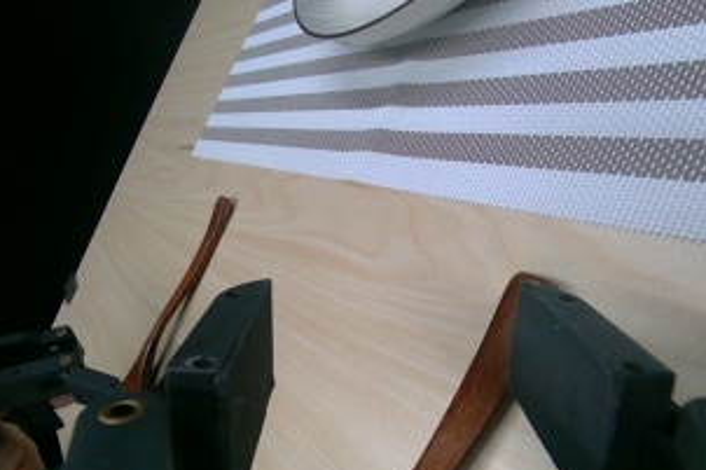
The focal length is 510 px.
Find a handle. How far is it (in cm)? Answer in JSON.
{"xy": [468, 410], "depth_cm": 14.1}
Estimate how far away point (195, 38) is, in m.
0.528
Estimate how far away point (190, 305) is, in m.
0.314
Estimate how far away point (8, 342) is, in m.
0.260
